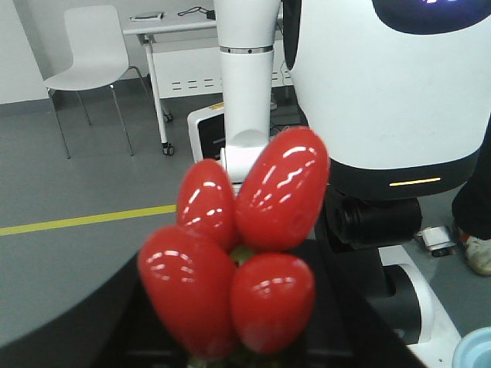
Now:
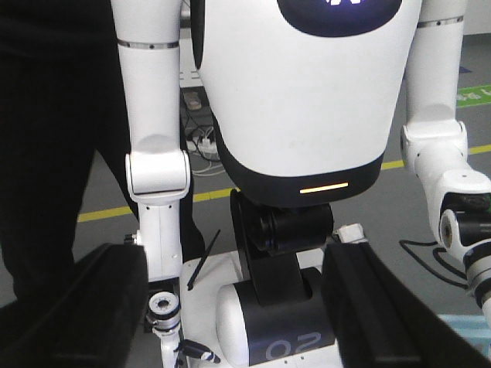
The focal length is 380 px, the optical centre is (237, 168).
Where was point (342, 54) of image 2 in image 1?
[438, 49]
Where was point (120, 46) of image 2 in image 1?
[221, 51]
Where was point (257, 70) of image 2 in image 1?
[350, 68]
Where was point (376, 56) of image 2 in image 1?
[473, 50]
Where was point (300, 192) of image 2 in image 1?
[390, 185]
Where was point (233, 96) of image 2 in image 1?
[324, 93]
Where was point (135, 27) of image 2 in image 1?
[235, 34]
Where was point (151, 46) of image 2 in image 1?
[249, 51]
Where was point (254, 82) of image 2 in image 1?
[347, 79]
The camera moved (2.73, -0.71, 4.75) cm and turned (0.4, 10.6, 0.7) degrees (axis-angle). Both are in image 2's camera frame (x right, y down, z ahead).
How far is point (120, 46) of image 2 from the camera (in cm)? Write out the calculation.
Match in image 1: (221, 51)
Lens distortion: small
Without the rotation = (221, 51) rotated by (-0.4, -10.6, -0.7) degrees = (148, 52)
Shift in x = 148 − 120 = 28 px
Pixels from centre = 148 − 237 = -89 px
Depth = (focal length × move right − pixels from centre × move ahead) ÷ shift = (380 × 2.73 − (-89) × 4.75) ÷ 28 = (1037.4 − (-422.75)) ÷ 28 = 1460.15 ÷ 28 = 52.1 cm
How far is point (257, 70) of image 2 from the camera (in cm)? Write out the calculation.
Match in image 1: (350, 68)
Lens distortion: small
Without the rotation = (350, 68) rotated by (-0.4, -10.6, -0.7) degrees = (275, 73)
Shift in x = 275 − 257 = 18 px
Pixels from centre = 275 − 237 = 38 px
Depth = (focal length × move right − pixels from centre × move ahead) ÷ shift = (380 × 2.73 − 38 × 4.75) ÷ 18 = (1037.4 − 180.5) ÷ 18 = 856.9 ÷ 18 = 47.6 cm
